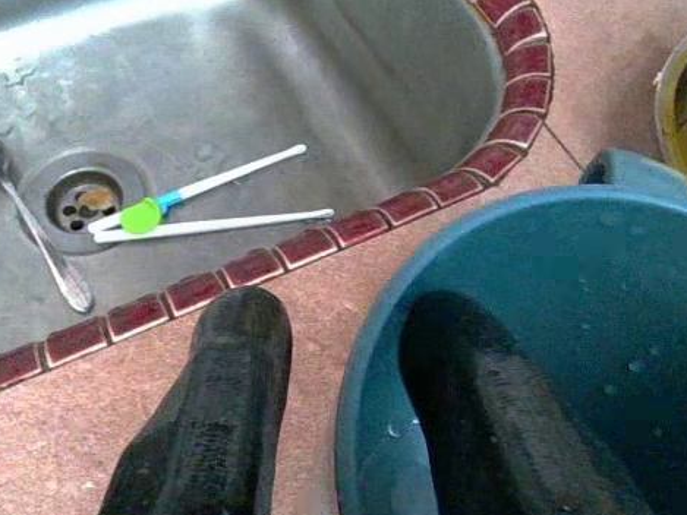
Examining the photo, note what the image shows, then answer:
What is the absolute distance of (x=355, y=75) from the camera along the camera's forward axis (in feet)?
1.285

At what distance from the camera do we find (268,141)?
417mm

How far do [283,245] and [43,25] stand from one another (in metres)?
0.335

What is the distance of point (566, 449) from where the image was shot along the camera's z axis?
0.062 meters

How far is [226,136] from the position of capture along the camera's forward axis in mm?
416

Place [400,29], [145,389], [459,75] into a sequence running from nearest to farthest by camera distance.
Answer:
1. [145,389]
2. [459,75]
3. [400,29]

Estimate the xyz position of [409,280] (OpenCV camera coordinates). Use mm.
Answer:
(10, 4, 93)

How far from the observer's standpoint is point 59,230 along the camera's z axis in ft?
1.225

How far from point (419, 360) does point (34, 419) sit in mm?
125

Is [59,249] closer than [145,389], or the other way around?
[145,389]

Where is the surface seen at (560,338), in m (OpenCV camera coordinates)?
(0.048, 0.018, 0.134)

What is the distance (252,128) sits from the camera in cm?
42.1

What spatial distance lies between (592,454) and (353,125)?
0.358 metres

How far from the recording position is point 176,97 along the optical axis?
42.7cm

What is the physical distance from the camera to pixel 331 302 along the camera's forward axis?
188 millimetres

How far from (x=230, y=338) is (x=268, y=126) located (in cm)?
36.1

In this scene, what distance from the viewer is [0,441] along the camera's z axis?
6.20 inches

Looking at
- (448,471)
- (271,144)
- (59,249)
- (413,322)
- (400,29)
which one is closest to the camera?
(448,471)

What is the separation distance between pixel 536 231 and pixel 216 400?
0.071m

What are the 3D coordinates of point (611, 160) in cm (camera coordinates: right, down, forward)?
(5.8, -2.1, 13.4)

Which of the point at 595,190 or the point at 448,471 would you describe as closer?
the point at 448,471

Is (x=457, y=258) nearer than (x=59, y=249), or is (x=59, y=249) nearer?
(x=457, y=258)

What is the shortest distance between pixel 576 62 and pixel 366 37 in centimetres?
15.1
